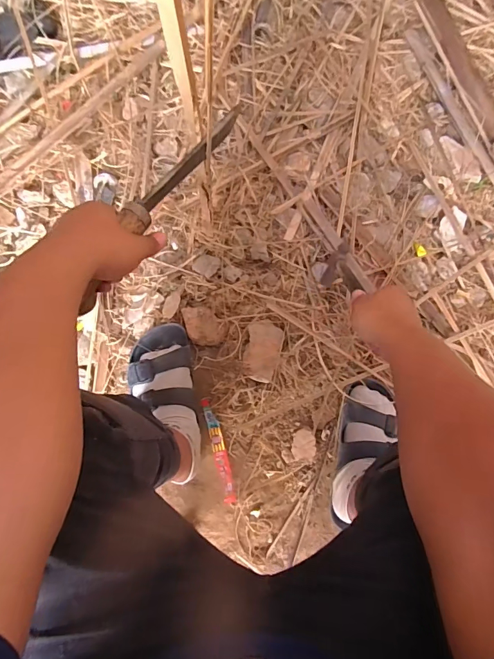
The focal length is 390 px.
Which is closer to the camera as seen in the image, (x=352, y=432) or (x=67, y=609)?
(x=67, y=609)

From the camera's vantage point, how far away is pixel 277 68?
0.75 m

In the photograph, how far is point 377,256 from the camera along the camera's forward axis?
0.72m

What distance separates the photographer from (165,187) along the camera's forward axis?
447mm

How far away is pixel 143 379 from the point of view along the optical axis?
654mm

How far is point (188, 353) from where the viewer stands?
2.261ft

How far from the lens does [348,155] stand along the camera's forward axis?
718 mm

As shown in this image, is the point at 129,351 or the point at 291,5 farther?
the point at 291,5

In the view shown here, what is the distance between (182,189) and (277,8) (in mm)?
380

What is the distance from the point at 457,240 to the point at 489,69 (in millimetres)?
334

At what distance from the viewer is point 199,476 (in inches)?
27.05

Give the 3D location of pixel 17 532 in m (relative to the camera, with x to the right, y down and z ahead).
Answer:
(-0.120, 0.107, 0.205)

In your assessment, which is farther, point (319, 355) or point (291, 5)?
point (291, 5)

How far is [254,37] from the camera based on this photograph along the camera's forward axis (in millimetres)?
752

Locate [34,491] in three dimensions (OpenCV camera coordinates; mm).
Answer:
(-118, 91, 220)

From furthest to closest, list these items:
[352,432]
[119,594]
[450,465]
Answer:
1. [352,432]
2. [119,594]
3. [450,465]

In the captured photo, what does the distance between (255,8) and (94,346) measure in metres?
0.68

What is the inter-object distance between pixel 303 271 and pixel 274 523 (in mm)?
456

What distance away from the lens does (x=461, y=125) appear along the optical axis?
0.75 meters

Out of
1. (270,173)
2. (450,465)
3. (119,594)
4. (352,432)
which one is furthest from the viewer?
(270,173)

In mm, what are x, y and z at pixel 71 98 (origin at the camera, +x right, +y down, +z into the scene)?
(-319, -418, 755)

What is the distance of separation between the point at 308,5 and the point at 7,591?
963mm

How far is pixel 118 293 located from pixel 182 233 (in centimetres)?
15.9
